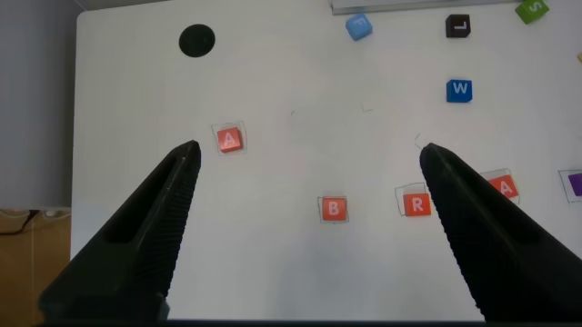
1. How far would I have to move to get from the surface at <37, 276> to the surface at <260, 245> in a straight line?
As the crow flies, the surface at <37, 276> to the surface at <260, 245> is 1162 mm.
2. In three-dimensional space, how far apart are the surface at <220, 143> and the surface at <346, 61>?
A straight line from the surface at <220, 143> to the surface at <346, 61> would be 229 mm long.
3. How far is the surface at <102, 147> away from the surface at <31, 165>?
Straight-line distance, the surface at <102, 147> to the surface at <31, 165>: 92 mm.
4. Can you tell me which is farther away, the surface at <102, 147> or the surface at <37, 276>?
Ranking the surface at <102, 147> and the surface at <37, 276> by depth, the farther comes out as the surface at <37, 276>.
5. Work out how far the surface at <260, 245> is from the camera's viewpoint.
Along the camera's viewing axis, the surface at <260, 245> is 406 mm out.
